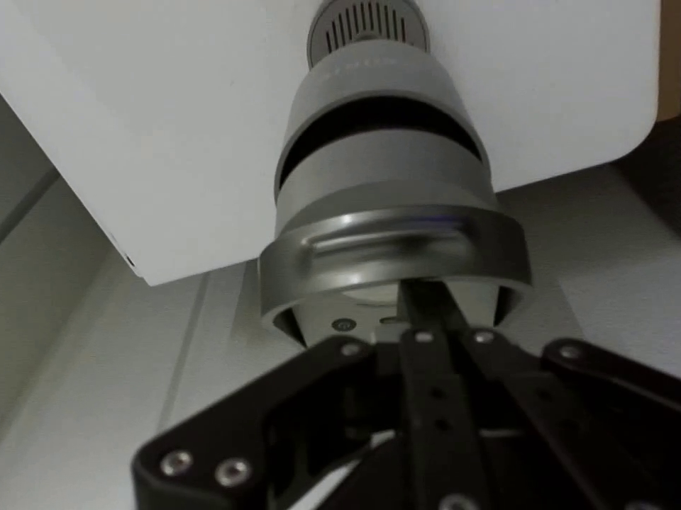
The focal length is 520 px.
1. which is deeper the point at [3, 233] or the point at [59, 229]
the point at [59, 229]
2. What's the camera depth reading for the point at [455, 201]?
17.4cm
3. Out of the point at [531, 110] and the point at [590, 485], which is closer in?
the point at [590, 485]
